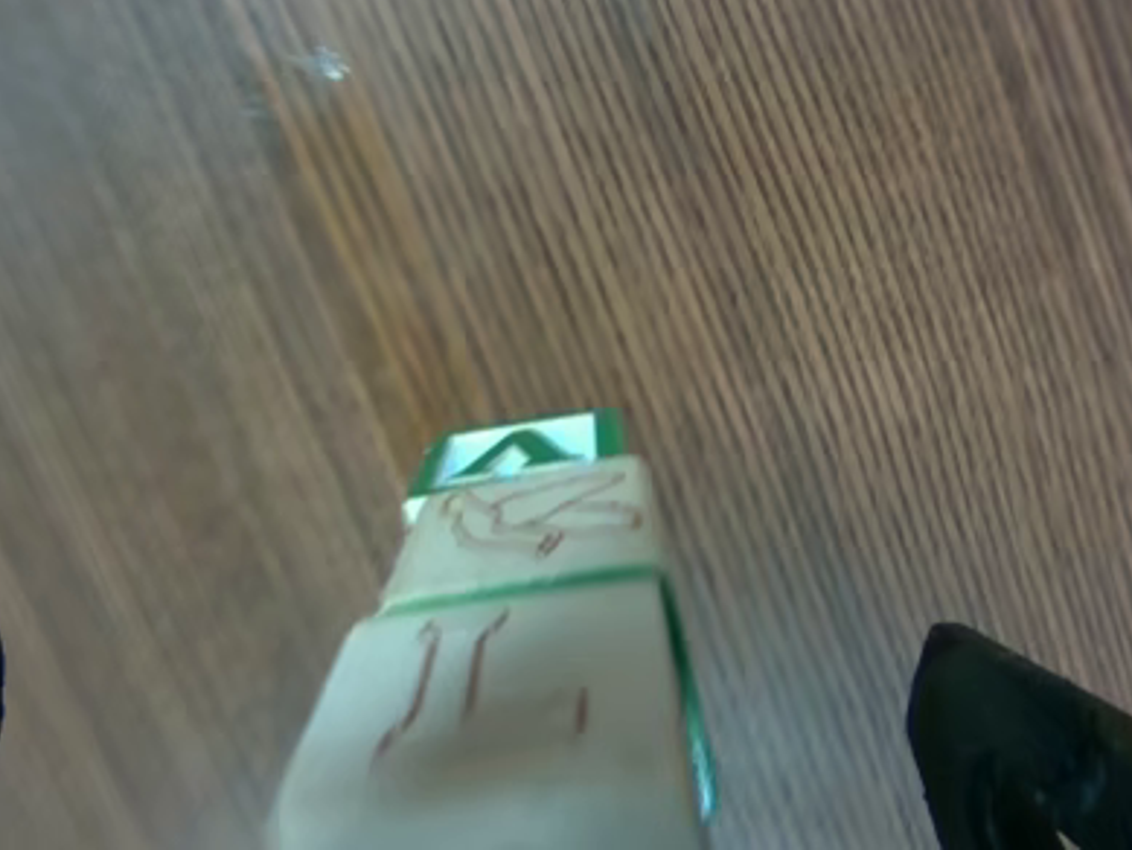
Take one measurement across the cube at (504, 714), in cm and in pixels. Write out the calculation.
Actual span ≈ 3.1 cm
Opposite edges: (315, 714), (682, 714)
Span in the image = 682 − 315 = 367 px
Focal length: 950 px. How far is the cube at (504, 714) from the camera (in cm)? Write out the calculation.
Depth = focal length × actual span / span in the image = 950 × 3.1 / 367 = 8.0 cm
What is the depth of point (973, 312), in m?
0.139
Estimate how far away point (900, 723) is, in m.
0.153
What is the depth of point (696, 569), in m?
0.152
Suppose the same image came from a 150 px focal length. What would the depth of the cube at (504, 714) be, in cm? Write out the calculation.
Depth = focal length × actual span / span in the image = 150 × 3.1 / 367 = 1.3 cm
